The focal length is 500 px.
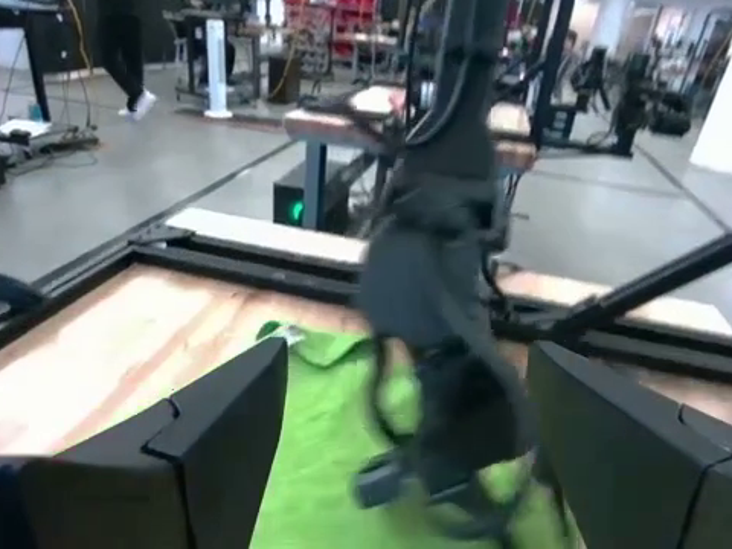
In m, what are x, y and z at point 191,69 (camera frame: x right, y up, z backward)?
(-1.765, 2.074, -5.009)

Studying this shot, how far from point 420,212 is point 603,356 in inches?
13.34

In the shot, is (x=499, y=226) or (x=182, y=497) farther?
(x=499, y=226)

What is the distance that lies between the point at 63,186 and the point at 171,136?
1.39m

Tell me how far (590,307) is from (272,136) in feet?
14.33

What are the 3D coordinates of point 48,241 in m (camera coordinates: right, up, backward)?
(-1.514, 0.156, -2.357)

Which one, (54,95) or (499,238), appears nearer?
(499,238)

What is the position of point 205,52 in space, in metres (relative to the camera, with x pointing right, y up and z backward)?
(-1.629, 2.248, -5.017)

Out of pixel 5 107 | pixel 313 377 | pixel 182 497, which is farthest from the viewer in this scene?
pixel 5 107

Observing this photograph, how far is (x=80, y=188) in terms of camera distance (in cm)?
298.9

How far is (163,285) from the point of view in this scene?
562 mm

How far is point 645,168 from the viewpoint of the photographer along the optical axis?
4.58 meters

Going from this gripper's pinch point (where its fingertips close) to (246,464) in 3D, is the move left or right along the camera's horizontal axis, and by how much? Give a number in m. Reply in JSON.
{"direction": "left", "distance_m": 0.031}

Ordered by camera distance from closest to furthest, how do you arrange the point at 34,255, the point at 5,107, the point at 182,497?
1. the point at 182,497
2. the point at 34,255
3. the point at 5,107

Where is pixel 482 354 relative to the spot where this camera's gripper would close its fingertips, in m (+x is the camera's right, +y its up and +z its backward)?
(0.052, -0.024, -0.158)

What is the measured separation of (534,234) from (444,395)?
2.86 m

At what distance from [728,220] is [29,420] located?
4257 millimetres

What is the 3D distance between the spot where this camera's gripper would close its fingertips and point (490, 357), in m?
0.17

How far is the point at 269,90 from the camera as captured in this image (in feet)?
16.95

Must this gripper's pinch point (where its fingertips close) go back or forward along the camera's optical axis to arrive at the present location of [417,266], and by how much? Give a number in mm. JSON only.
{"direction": "forward", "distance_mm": 166}

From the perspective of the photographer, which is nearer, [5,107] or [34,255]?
[34,255]

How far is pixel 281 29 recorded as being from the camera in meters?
4.92

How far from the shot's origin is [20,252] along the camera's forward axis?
2230 mm

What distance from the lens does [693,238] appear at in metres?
3.08

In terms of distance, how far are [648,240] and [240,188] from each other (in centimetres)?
259.7

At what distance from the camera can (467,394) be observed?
275mm

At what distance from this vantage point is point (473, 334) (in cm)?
26.9
